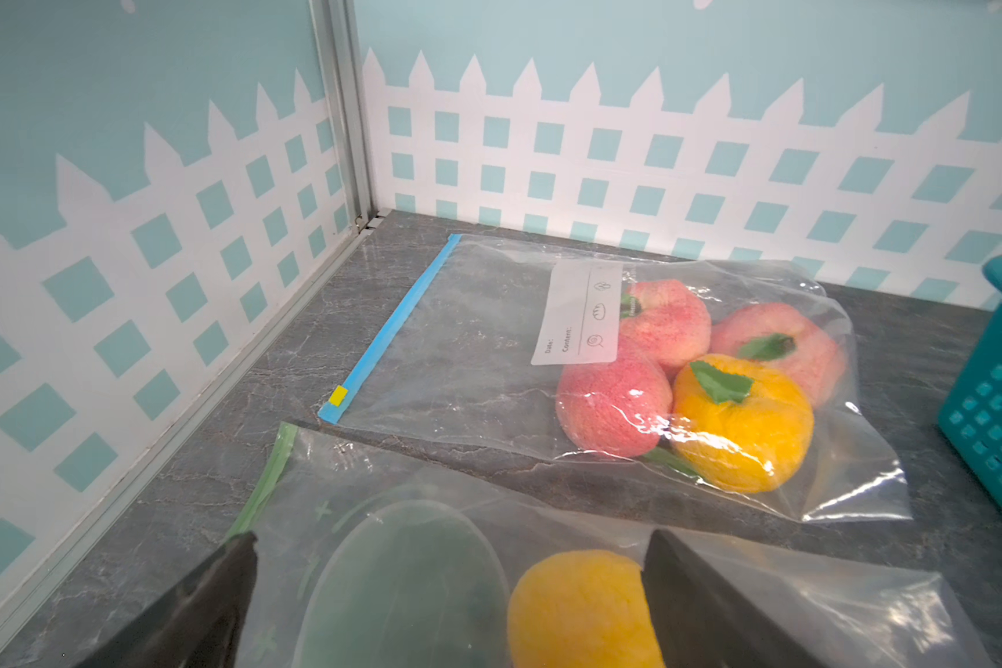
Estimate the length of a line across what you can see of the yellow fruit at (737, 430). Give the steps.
Actual span ≈ 7.0 cm
Opposite edges: (725, 489), (753, 361)
Apparent span = sqrt((753 - 725)^2 + (489 - 361)^2) = 131 px
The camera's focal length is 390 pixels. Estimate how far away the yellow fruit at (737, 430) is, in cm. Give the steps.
Distance from the camera = focal length * actual span / apparent span = 390 * 7.0 / 131 = 20.8 cm
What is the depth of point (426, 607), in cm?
20.0
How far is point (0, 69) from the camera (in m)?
0.197
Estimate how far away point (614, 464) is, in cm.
23.4
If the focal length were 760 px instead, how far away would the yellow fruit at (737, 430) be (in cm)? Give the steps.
Distance from the camera = focal length * actual span / apparent span = 760 * 7.0 / 131 = 40.6 cm
